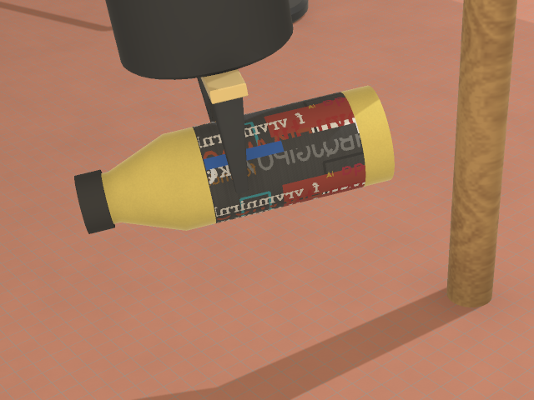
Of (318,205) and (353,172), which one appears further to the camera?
(318,205)

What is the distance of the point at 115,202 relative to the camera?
0.468 metres

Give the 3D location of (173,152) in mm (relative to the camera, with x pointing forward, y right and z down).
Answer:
(464, -45, -23)

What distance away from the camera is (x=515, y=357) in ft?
1.803

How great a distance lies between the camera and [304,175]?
469mm

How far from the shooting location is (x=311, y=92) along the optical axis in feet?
2.951

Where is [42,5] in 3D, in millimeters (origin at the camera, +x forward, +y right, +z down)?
(1170, -272, -236)

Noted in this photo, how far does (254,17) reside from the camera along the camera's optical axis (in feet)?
1.366

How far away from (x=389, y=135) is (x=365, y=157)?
0.051 ft

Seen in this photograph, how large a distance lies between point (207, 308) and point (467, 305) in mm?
161

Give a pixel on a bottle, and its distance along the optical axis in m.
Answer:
[277,166], 0.465 m

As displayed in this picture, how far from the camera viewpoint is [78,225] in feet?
2.302

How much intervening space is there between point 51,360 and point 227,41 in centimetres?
24.8

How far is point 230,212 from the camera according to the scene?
47.4 centimetres

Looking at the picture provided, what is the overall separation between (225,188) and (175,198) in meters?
0.024

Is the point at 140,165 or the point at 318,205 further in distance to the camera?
the point at 318,205

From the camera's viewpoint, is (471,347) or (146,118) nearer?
(471,347)

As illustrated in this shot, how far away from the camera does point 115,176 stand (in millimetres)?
471
